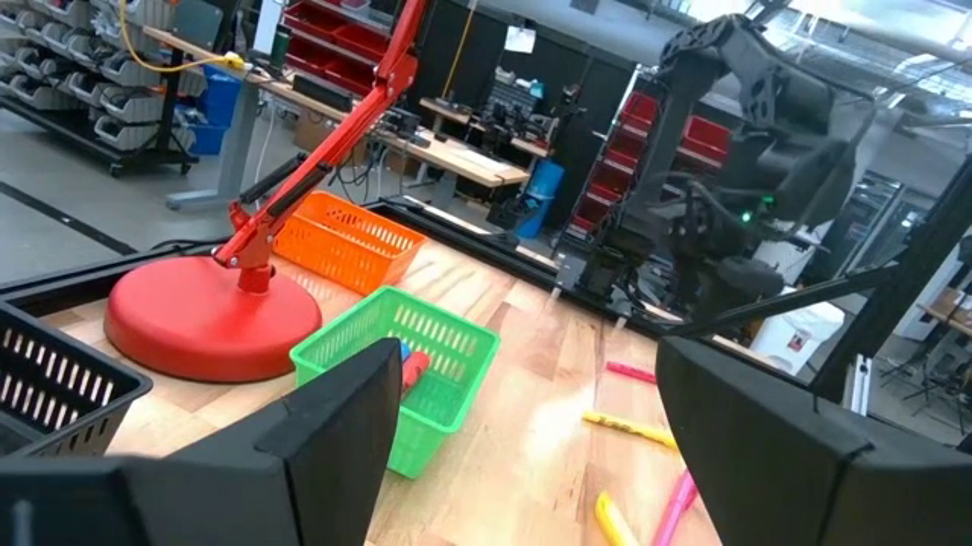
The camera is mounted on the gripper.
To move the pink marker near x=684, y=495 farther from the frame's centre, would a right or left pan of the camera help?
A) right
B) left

B

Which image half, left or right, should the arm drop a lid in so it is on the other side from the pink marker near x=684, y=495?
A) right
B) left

B

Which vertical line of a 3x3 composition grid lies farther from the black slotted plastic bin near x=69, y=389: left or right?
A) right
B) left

A

